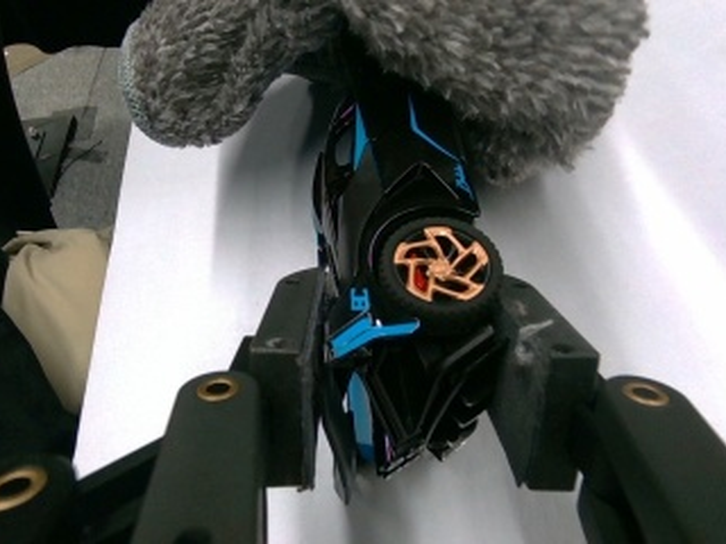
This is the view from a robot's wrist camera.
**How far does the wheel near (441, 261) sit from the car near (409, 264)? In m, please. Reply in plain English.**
A string stretched from the car near (409, 264) to the wheel near (441, 261) would measure 0.005 m.

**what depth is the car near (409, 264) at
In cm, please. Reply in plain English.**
The car near (409, 264) has a depth from the camera of 7.7 cm.

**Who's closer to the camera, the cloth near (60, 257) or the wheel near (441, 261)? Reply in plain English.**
From the camera's viewpoint, the closer of the cloth near (60, 257) and the wheel near (441, 261) is the wheel.

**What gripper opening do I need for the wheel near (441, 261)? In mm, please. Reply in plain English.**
For the wheel near (441, 261), the width is 19 mm.

